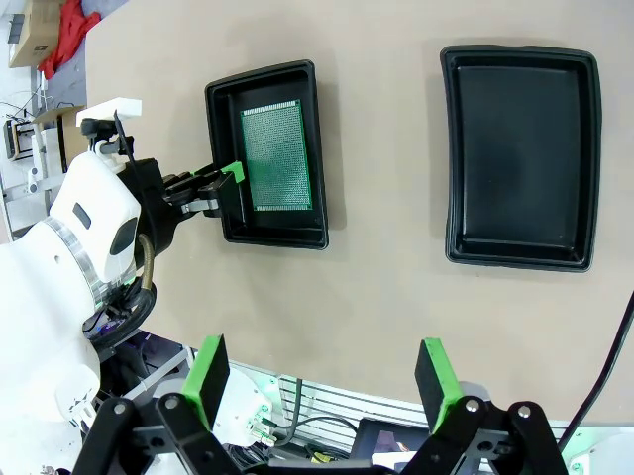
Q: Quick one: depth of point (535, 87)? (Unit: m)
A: Roughly 0.248 m.
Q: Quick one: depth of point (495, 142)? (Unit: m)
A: Roughly 0.281 m.
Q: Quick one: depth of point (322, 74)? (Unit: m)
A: Roughly 0.333 m.
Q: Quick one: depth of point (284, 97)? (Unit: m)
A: Roughly 0.356 m.
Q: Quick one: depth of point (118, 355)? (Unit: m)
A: Roughly 2.121 m.
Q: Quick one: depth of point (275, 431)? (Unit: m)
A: Roughly 0.728 m.
